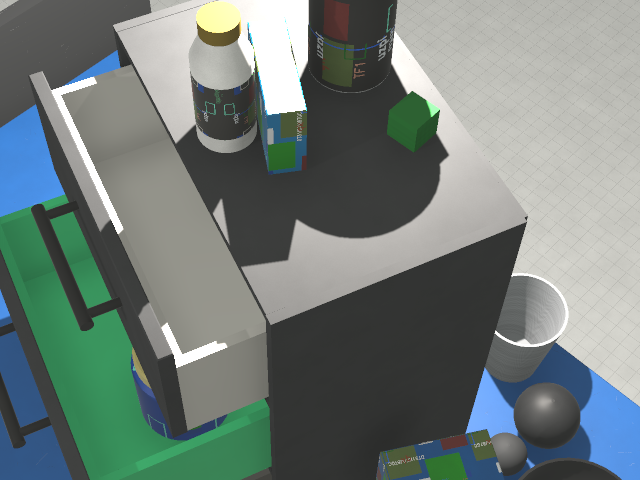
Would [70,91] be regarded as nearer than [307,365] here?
No

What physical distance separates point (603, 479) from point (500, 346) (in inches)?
6.40

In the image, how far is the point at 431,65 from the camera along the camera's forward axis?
266.1 centimetres

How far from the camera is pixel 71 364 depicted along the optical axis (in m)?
1.036

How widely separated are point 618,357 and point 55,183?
4.260ft

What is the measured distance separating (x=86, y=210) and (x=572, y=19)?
7.011ft

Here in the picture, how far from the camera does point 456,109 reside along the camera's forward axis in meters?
2.584

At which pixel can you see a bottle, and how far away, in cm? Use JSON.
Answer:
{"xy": [223, 80], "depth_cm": 77.7}

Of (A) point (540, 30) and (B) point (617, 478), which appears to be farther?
(A) point (540, 30)

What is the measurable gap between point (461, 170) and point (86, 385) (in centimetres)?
41.2

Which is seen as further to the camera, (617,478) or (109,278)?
(617,478)

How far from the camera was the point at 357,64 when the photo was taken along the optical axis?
847 mm

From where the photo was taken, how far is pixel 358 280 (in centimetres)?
77.9

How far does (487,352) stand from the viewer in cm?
96.7

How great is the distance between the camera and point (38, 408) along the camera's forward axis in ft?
3.839

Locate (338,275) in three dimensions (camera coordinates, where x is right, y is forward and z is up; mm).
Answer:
(13, 782, -25)

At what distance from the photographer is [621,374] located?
2200 millimetres

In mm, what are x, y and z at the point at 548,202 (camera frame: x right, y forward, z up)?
(495, 2436, 81)

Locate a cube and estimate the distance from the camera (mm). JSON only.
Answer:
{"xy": [413, 121], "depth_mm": 828}
